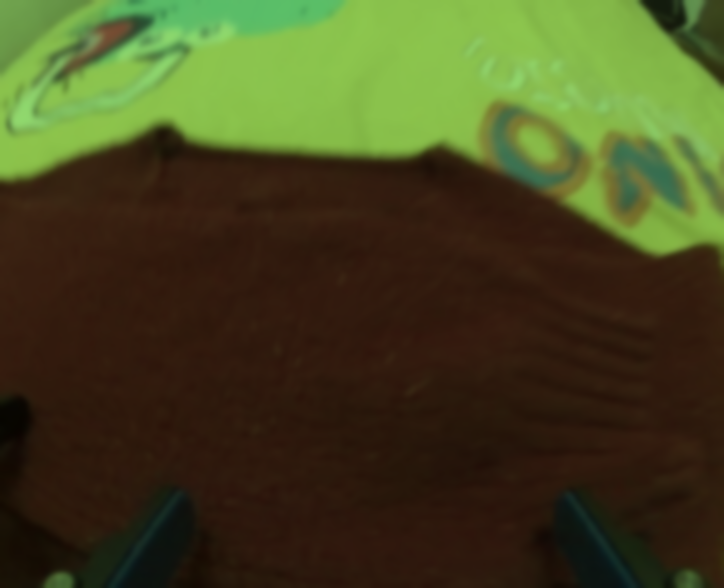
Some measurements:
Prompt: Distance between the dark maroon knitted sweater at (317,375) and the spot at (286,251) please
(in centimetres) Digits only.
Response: 6.2

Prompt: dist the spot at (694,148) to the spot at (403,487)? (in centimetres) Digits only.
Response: 41.8

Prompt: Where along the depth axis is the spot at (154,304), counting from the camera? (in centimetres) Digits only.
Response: 18.1

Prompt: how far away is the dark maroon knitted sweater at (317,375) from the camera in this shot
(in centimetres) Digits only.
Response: 16.1

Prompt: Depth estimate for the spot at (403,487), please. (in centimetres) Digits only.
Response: 13.7

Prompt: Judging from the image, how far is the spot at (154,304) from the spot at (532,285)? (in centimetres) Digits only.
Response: 17.0

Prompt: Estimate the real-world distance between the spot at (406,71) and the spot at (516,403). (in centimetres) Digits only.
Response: 28.8

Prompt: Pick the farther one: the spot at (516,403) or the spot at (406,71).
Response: spot at (406,71)

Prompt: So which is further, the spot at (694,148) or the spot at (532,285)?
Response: spot at (694,148)

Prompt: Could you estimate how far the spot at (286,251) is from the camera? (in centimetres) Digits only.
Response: 19.2

